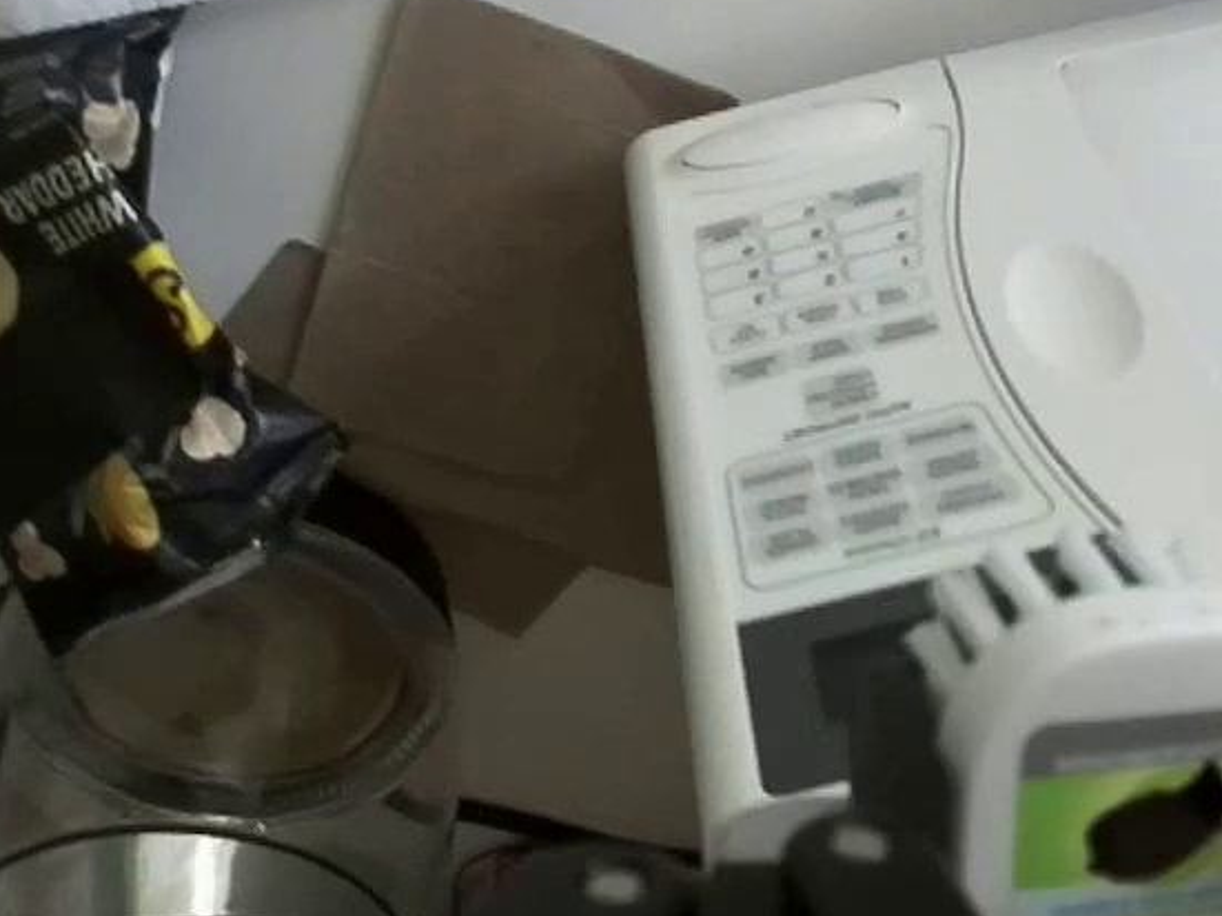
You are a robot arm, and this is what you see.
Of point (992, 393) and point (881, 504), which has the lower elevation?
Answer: point (992, 393)
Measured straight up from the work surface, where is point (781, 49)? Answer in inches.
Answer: 0.0
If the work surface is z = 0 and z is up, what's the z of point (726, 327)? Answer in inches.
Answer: 5.2
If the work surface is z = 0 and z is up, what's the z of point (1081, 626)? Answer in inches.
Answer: 14.9
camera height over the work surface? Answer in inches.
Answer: 18.8
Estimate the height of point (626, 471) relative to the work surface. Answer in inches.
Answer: 0.0
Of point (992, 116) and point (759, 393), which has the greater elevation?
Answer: point (759, 393)
